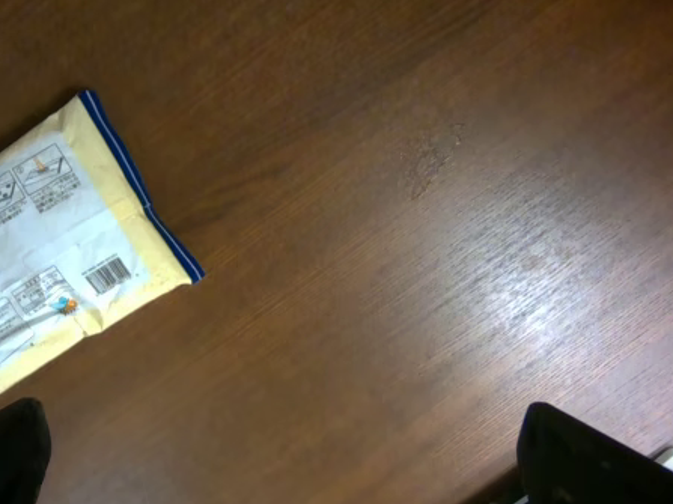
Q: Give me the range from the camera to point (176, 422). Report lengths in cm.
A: about 35.5 cm
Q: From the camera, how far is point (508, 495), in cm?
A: about 42.2 cm
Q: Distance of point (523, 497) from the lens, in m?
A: about 0.421 m
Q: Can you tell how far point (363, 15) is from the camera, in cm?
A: about 32.2 cm
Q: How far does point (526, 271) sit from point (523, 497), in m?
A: about 0.192 m
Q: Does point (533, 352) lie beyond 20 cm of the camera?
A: yes
